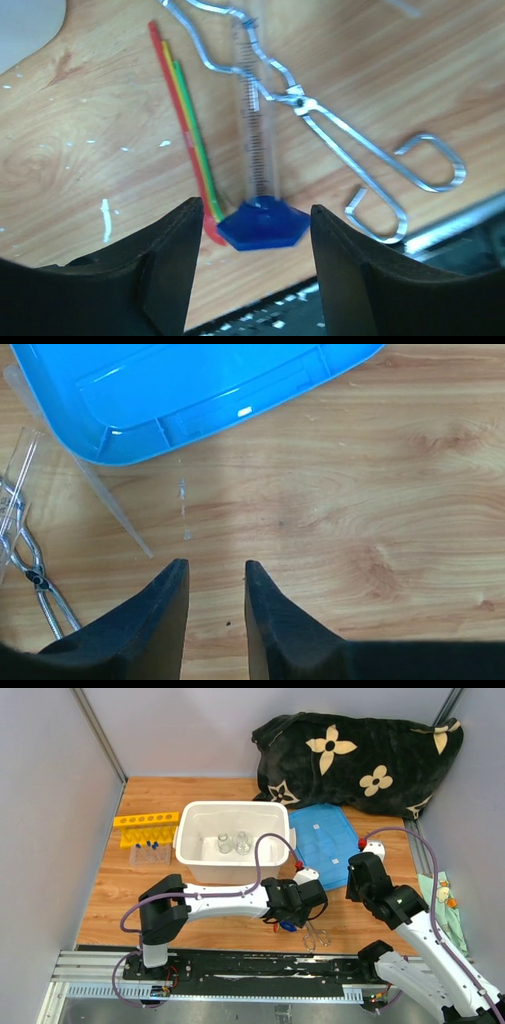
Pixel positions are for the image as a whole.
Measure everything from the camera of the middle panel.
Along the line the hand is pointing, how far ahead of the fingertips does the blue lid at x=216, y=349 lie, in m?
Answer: 0.175 m.
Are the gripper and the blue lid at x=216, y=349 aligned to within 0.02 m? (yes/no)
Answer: yes
